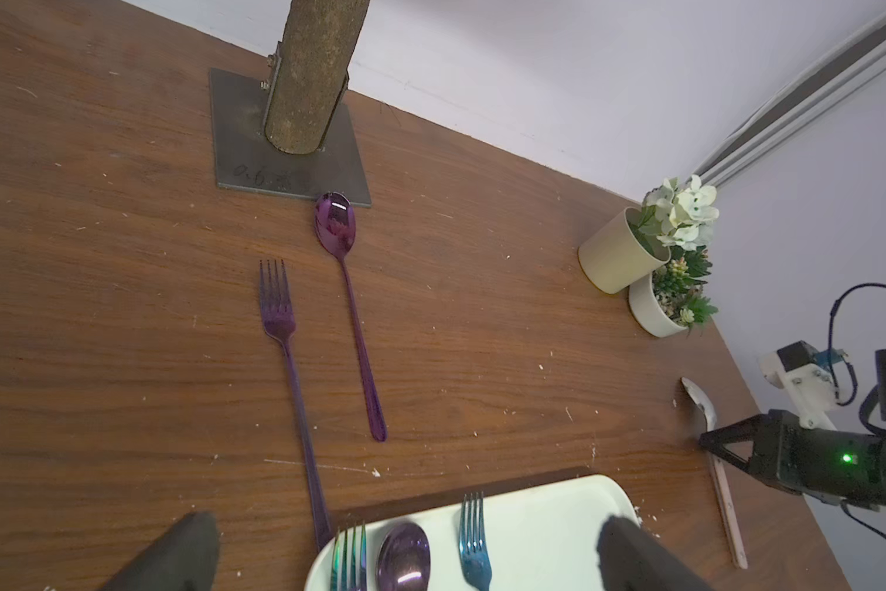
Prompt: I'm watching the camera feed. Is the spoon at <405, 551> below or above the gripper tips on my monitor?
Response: below

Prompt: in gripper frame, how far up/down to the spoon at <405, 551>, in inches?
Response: 6.6 down

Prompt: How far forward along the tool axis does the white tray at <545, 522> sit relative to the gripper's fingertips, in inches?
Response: 6.6

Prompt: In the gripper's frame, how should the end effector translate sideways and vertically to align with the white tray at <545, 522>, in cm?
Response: 12.6 right; 23.5 down

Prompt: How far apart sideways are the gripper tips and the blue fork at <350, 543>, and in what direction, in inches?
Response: 1.4 left

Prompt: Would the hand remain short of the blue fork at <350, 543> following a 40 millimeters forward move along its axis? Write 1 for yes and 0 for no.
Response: 1

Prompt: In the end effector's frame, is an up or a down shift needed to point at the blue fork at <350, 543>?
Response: down

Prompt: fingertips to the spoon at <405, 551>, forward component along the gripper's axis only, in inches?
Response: 3.9

